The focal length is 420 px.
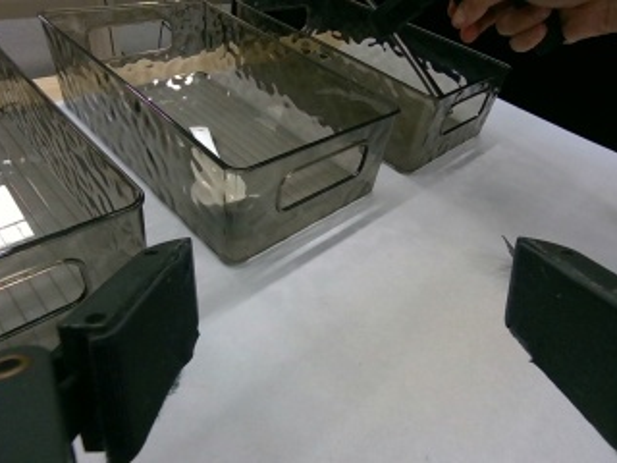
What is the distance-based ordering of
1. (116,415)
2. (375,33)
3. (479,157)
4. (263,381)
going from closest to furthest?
(116,415), (263,381), (479,157), (375,33)

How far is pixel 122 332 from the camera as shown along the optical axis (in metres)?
0.07

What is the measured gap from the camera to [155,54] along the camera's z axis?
42.5cm

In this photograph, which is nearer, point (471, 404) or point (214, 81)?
point (471, 404)

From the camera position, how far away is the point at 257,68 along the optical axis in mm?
401

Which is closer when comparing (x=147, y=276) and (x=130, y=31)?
(x=147, y=276)

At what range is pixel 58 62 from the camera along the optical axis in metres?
0.35

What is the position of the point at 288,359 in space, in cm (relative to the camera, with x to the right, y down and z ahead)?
(-1.1, 7.0, 22.9)

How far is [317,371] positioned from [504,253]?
7.31 inches

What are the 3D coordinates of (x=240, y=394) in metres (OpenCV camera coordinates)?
(-0.034, 0.082, 0.211)

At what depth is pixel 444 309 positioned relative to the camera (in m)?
0.27

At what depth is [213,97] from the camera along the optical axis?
1.413ft

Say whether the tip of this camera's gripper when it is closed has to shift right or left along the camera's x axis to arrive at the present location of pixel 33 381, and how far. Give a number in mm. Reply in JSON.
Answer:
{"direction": "left", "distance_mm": 50}

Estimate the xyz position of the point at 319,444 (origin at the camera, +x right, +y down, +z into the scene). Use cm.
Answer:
(0.5, 10.2, 19.9)

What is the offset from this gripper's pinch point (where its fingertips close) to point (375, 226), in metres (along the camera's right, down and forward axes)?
(0.039, -0.011, 0.209)

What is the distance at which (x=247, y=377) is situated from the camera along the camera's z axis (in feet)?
0.72

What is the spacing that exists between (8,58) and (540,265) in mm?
334

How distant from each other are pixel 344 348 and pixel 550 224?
23.6 cm

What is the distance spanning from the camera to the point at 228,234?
0.25 meters

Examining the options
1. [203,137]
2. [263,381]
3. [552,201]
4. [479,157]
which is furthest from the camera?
[479,157]

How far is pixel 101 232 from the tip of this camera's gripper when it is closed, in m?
0.12

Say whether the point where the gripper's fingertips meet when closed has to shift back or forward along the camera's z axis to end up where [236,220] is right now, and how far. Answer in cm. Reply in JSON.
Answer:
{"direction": "forward", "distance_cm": 13.2}

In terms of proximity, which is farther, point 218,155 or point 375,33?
point 375,33

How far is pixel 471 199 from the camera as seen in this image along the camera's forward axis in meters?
0.37

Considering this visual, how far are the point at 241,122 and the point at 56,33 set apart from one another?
15.9 centimetres

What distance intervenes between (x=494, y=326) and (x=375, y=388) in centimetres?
9.7

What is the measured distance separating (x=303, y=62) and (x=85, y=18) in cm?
19.1
